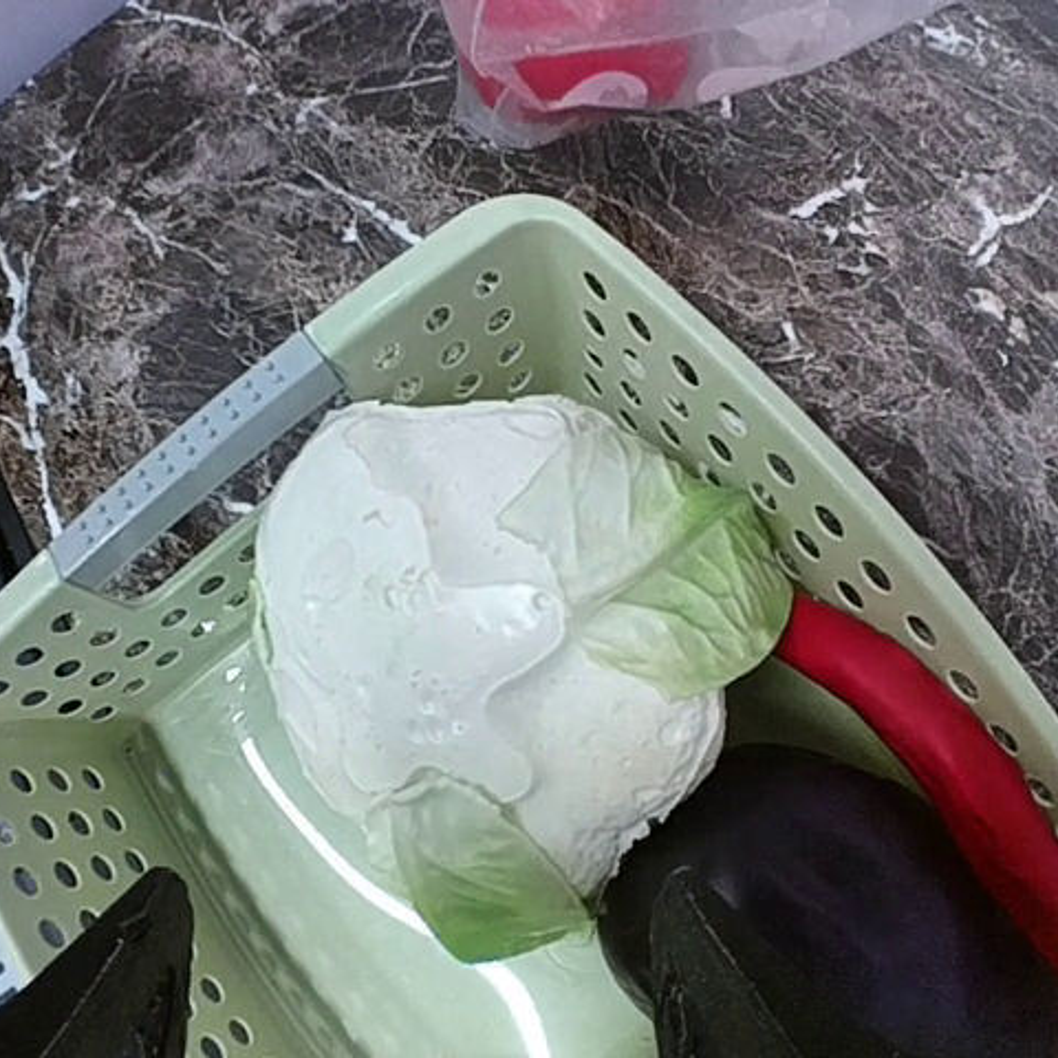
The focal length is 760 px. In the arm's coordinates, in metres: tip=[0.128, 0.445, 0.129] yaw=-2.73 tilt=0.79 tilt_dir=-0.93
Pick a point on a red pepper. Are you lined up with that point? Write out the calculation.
Red pepper: at (825, 655)
Spot straight below the gripper: (477, 870)
Gap right in the image ≈ 0.074 m
Gap up in the image ≈ 0.039 m
Image right, in the arm's axes = (cos(yaw), sin(yaw)) = (cos(-2.73), sin(-2.73)) = (-0.916, -0.400)
Image up, in the arm's axes = (-sin(yaw), cos(yaw)) = (0.400, -0.916)
Move = gap right × image right + gap up × image up = 0.074 × (-0.916, -0.400) + 0.039 × (0.400, -0.916) = (-0.052, -0.065) m
Target = tip + move = (0.128, 0.445) + (-0.052, -0.065) = (0.076, 0.380) m
Length of the move = √((-0.052)² + (-0.065)²) = 0.083 m
Lined up (within 0.02 m)? 0.083 ≥ 0.02, so no
